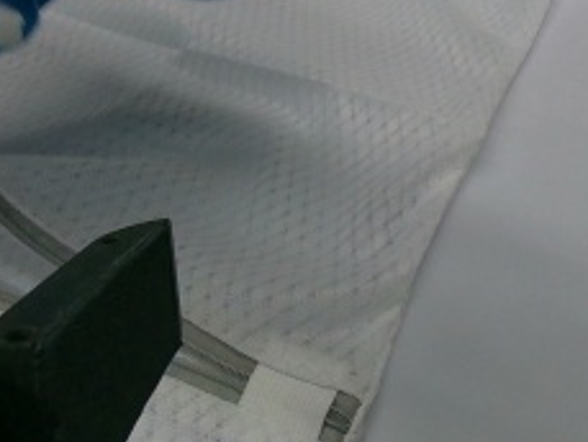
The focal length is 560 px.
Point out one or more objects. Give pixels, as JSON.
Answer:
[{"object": "mesh bag", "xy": [247, 158]}]

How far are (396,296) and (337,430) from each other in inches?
1.79

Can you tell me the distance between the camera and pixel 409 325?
0.165 metres

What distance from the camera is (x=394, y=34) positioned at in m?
0.267

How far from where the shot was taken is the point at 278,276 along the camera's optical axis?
0.180m

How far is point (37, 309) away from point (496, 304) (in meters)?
0.135

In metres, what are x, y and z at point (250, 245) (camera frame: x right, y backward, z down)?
(-0.014, -0.189, 0.008)

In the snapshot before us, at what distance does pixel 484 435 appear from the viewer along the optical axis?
142mm

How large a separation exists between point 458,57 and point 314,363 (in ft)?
0.542

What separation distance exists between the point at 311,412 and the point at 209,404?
2.7 centimetres

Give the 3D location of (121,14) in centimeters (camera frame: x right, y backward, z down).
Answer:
(-8.4, -28.8, -10.3)

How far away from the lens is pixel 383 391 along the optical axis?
0.152 metres

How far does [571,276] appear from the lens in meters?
0.171

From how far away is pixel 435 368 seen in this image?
0.155 m

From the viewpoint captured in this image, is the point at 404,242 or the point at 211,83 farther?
the point at 211,83

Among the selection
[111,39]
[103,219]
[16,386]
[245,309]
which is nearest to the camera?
[16,386]

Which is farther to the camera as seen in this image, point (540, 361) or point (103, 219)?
point (103, 219)

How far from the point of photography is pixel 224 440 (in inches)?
5.78
